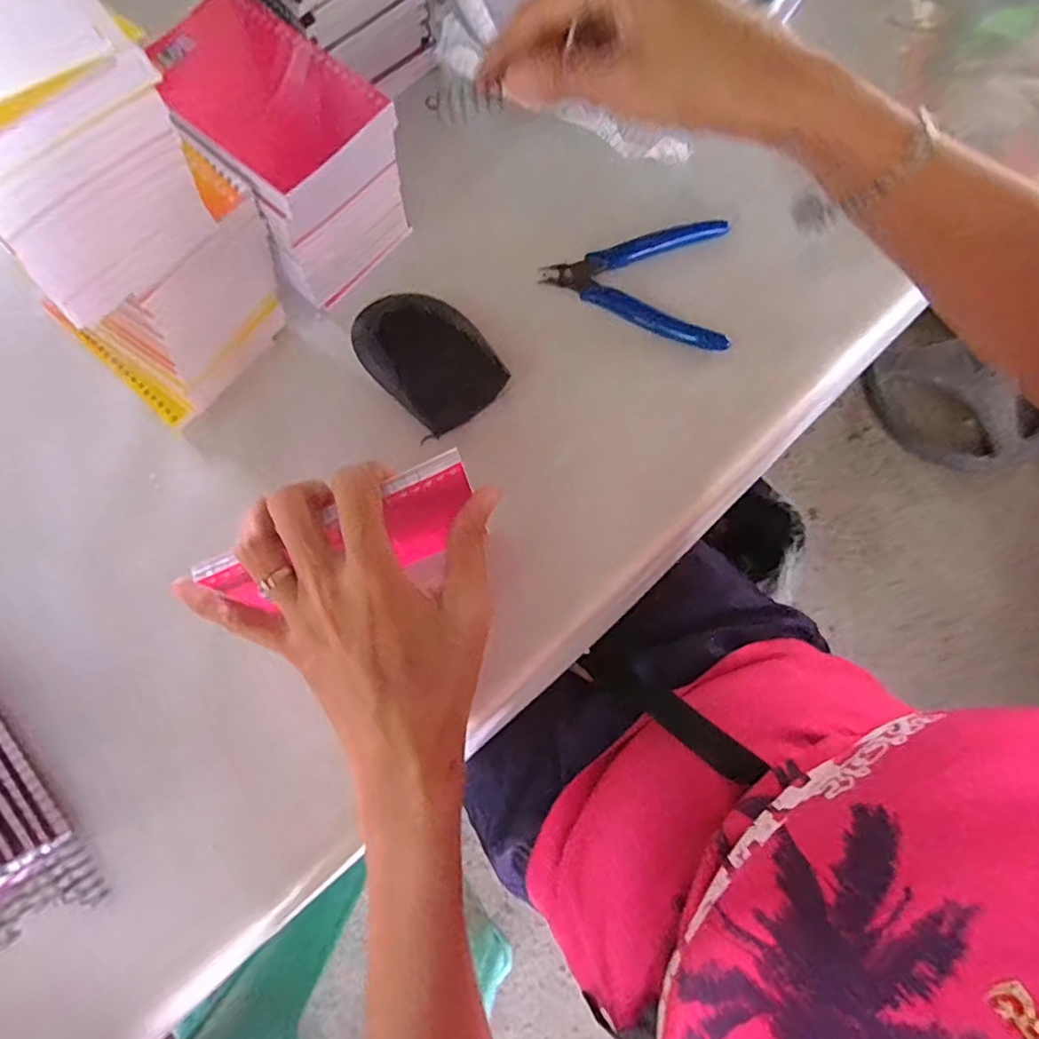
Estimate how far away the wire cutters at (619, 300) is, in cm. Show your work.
Edges: (540, 272), (730, 345)
True size ~ 12.8 cm
Size in the image = sqrt((730 - 540)**2 + (345 - 272)**2) = 204 px
Focal length ~ 600 px
Depth = focal length * true size / size in the image = 600 * 12.8 / 204 = 37.6 cm
